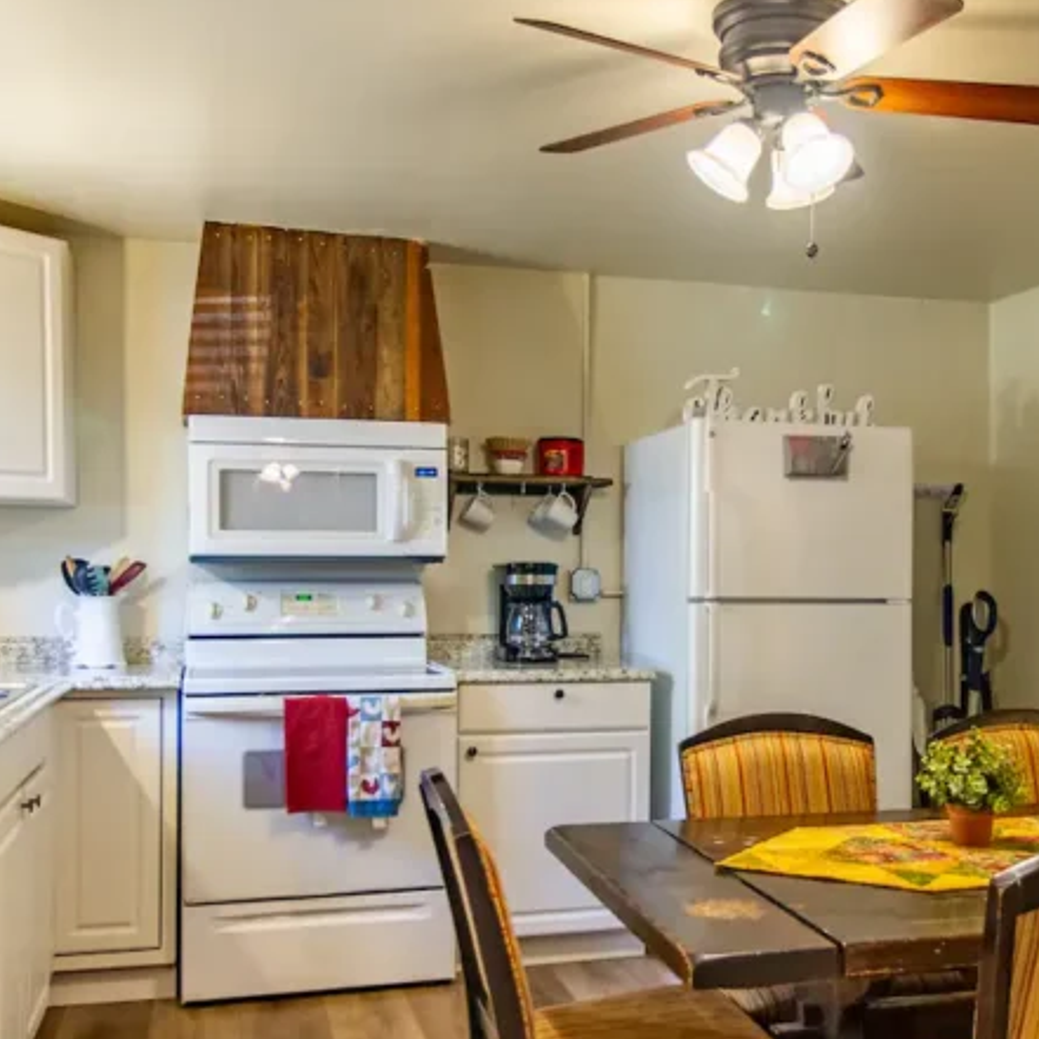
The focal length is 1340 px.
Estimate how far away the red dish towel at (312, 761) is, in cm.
366.6
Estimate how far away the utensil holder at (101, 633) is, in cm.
395.7
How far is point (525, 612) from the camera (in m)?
4.486
